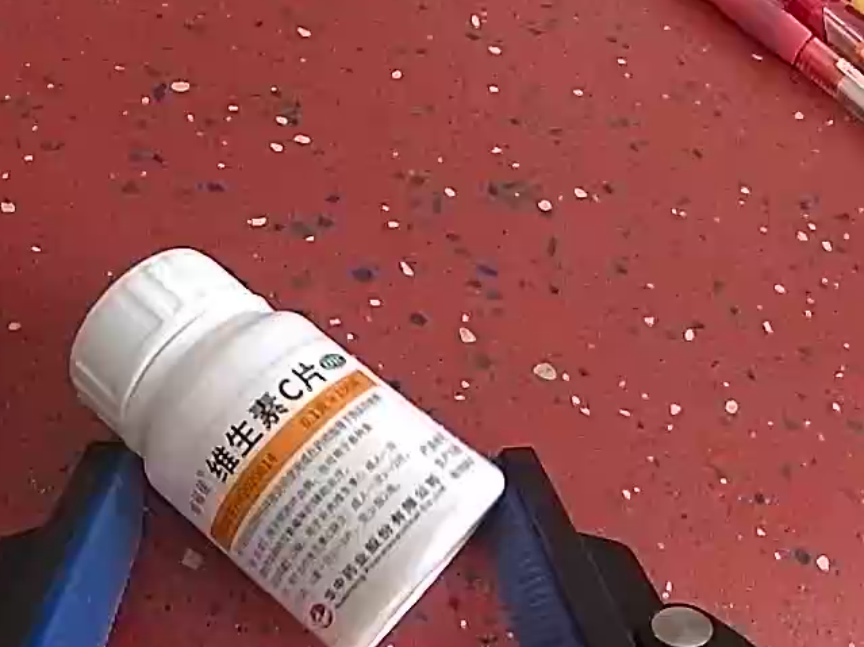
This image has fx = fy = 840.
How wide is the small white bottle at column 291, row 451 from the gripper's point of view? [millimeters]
Approx. 30 millimeters
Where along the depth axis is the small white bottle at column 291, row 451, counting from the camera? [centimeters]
Approx. 9.8 centimeters
